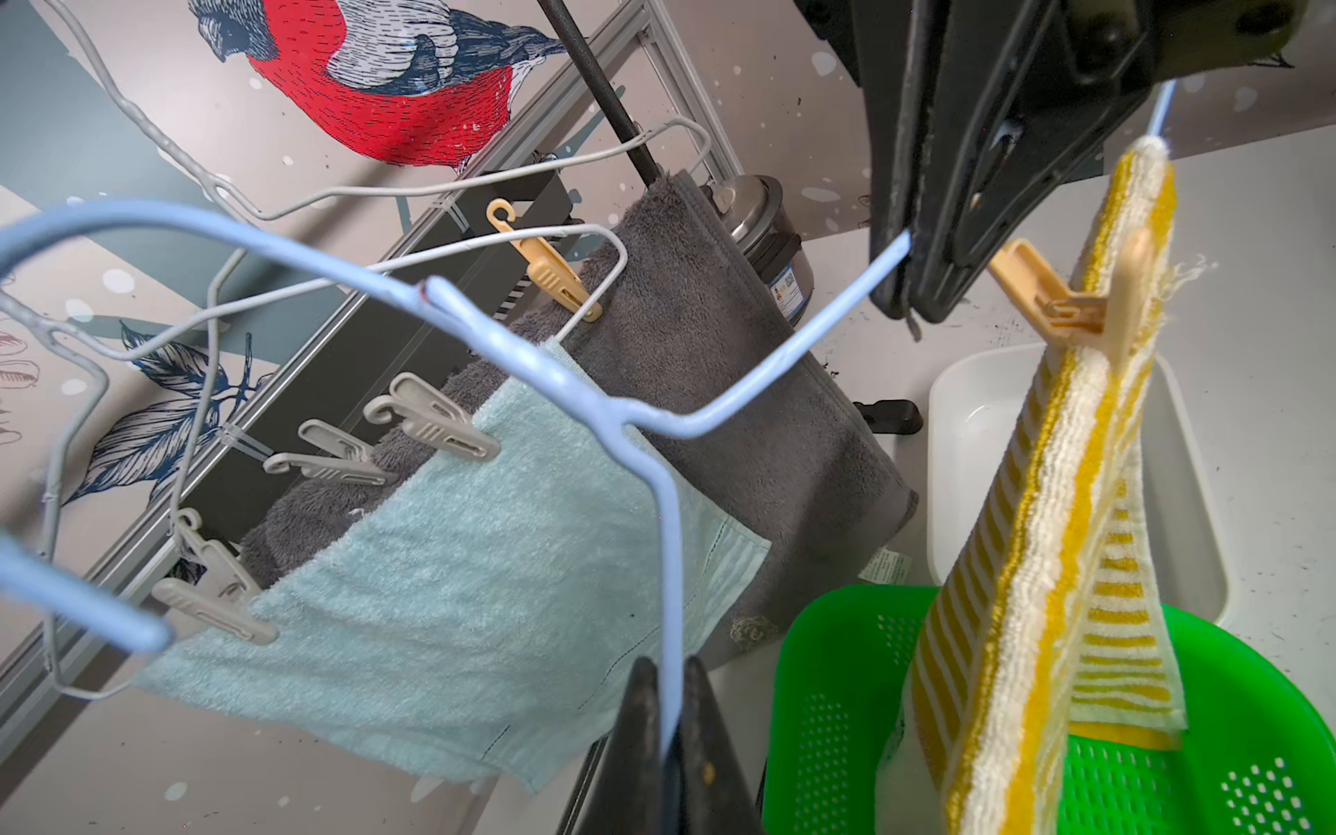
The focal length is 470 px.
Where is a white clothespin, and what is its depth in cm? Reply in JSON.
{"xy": [350, 467], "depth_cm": 26.2}
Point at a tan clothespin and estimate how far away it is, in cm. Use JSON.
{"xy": [1064, 314], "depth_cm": 10.6}
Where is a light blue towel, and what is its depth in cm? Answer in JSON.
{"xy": [466, 624], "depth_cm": 28.3}
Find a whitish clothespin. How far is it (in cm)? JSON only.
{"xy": [433, 415], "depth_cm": 20.4}
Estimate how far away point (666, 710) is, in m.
0.077
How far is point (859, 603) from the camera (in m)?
0.356
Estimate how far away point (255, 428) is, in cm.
38.8
